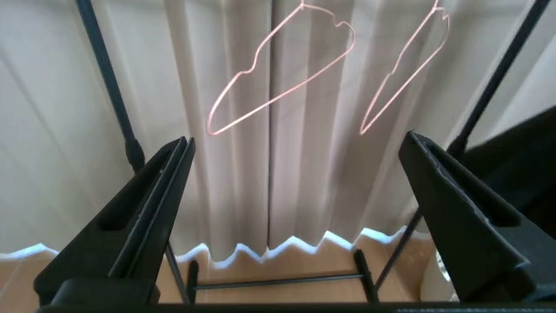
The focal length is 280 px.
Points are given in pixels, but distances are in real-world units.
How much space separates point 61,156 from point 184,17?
0.633m

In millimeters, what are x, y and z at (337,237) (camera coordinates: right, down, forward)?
(309, 407, 1399)

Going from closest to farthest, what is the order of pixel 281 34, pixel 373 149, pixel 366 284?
1. pixel 281 34
2. pixel 373 149
3. pixel 366 284

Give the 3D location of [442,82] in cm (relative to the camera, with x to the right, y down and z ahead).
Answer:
(51.0, -22.1, 86.1)

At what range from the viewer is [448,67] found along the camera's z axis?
82.8 centimetres

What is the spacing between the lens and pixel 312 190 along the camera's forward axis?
3.666 feet

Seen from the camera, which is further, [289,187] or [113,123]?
[289,187]

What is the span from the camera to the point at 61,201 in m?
1.064

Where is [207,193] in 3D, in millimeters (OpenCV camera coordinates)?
(-241, 137, 1019)

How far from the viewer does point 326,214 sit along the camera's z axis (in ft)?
4.023

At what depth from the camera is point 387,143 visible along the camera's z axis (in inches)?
38.30

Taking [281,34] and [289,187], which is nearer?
[281,34]

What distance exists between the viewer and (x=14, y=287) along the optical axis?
3.963 feet

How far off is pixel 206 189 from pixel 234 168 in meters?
0.123

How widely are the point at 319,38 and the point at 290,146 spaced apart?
1.157 ft

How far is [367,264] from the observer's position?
132.1cm

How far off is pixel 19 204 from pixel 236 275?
2.907 feet

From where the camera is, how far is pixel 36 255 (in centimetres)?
132.2

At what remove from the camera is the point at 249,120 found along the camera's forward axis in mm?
865

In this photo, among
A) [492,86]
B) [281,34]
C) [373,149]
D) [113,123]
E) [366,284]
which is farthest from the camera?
[366,284]

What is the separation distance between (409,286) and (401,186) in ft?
1.492

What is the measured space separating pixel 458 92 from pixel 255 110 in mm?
633
